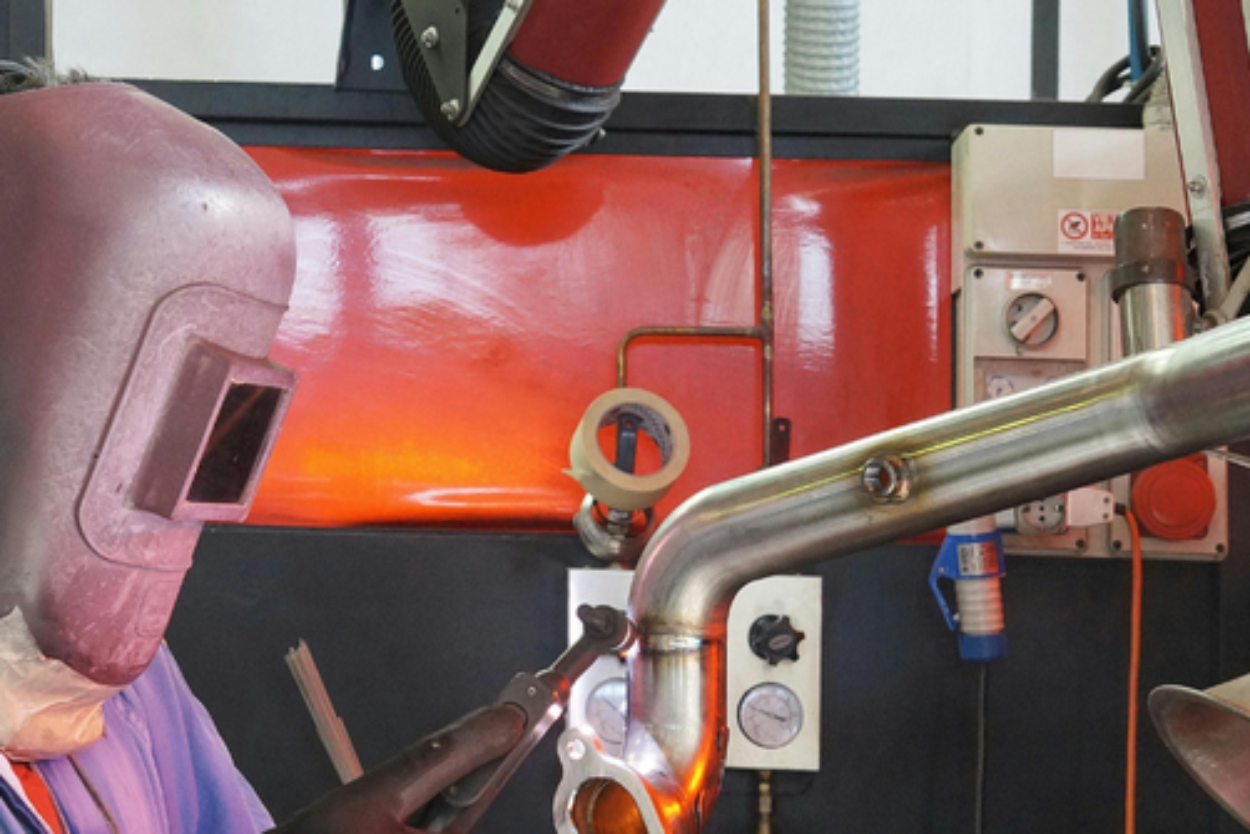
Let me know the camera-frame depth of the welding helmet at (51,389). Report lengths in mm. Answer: ~1042 millimeters
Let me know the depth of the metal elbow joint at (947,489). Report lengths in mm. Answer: ~1021 millimeters
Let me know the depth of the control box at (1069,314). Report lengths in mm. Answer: ~1975 millimeters
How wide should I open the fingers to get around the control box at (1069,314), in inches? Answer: ~9.3 inches
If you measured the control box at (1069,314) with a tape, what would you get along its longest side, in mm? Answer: ~397 millimeters
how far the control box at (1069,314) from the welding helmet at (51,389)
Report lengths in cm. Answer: ~117.0 centimeters
